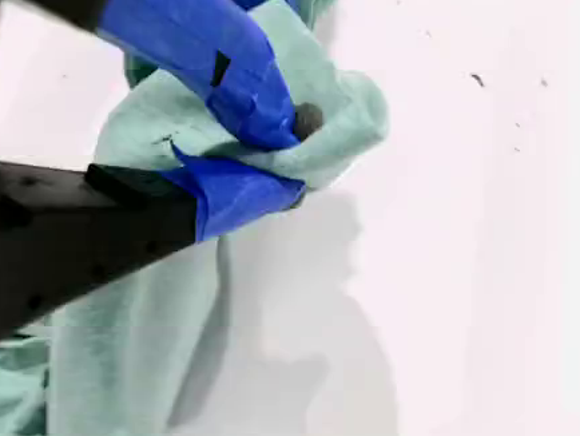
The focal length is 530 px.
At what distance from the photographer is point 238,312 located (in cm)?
20.3

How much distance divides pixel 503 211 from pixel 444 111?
0.165 ft

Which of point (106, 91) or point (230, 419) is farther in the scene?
point (106, 91)

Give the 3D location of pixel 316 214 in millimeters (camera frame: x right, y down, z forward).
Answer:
(11, -1, 208)

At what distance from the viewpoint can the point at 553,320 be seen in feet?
0.514

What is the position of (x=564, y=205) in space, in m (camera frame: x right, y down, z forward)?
(0.092, -0.004, 0.170)

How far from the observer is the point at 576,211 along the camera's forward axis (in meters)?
0.168

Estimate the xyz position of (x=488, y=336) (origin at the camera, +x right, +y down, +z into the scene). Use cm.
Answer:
(6.3, 3.7, 16.3)

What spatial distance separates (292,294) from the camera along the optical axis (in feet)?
0.650

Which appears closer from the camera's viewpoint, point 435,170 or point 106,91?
point 435,170

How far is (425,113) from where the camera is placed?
209 millimetres

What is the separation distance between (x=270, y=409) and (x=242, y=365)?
2.0cm

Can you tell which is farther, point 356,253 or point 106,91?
point 106,91

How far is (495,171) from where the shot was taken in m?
0.185

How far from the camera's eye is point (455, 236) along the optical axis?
0.181m

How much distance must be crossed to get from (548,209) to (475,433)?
0.077 m

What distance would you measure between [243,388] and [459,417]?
75 millimetres

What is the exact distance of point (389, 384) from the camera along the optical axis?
0.556ft

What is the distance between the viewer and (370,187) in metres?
0.203

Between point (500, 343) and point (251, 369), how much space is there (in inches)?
3.39

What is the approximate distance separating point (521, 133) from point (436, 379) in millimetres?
94
